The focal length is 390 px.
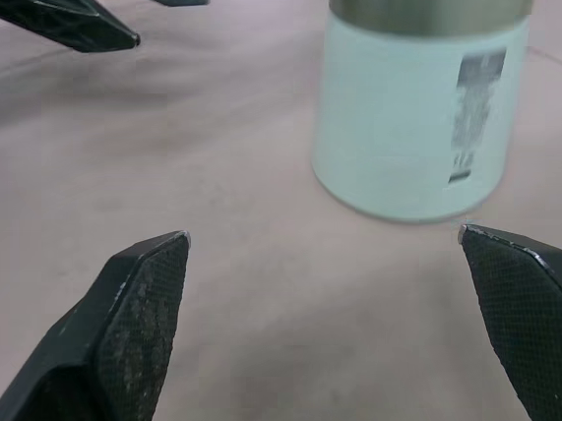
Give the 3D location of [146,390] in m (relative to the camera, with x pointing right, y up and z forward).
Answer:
(-0.024, -0.033, 0.071)

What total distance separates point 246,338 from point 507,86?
10.9cm

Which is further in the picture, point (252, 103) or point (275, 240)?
point (252, 103)

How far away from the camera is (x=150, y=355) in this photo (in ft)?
0.240

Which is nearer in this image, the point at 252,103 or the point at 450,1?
the point at 450,1

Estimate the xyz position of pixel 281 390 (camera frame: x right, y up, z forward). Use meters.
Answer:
(0.000, -0.047, 0.101)

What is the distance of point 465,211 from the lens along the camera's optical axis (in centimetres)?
13.7

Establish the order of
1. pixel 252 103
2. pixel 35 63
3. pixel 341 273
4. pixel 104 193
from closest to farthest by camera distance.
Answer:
pixel 341 273
pixel 104 193
pixel 252 103
pixel 35 63

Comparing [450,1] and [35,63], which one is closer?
[450,1]

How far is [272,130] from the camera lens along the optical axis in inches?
7.16

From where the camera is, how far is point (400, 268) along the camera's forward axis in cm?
12.4

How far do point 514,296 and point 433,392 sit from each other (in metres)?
0.035

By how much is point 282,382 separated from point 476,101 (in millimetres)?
98

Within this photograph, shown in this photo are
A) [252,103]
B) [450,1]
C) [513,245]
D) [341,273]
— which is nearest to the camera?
[513,245]

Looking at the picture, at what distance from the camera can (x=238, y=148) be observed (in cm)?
17.5

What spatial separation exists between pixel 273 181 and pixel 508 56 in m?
0.091

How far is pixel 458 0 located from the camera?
0.319 feet

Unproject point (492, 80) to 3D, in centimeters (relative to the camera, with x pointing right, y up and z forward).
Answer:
(6.2, 3.8, 11.1)

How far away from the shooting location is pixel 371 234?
5.33 inches

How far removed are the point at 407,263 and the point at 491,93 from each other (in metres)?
0.058

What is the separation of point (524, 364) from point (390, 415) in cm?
3.6

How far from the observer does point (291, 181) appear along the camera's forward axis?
0.518ft

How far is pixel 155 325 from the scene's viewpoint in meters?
0.076
